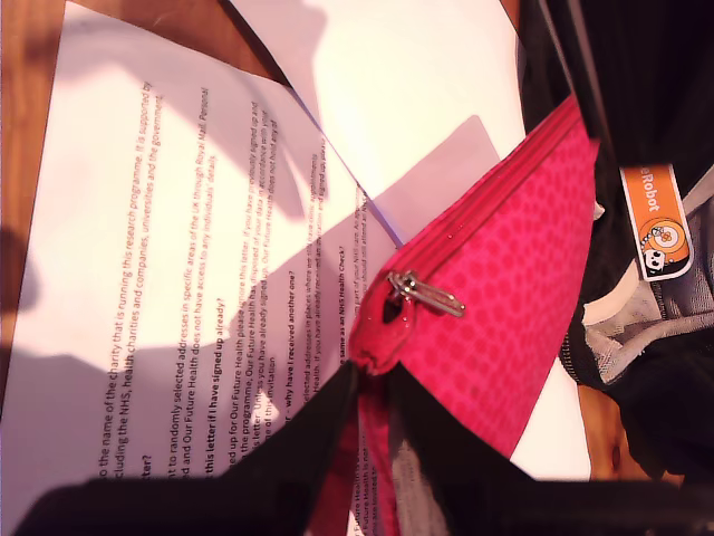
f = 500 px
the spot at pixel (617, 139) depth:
10 centimetres
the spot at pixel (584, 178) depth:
22 centimetres
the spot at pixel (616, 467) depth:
34 centimetres
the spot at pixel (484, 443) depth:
9 centimetres
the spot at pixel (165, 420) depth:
17 centimetres
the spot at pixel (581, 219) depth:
22 centimetres
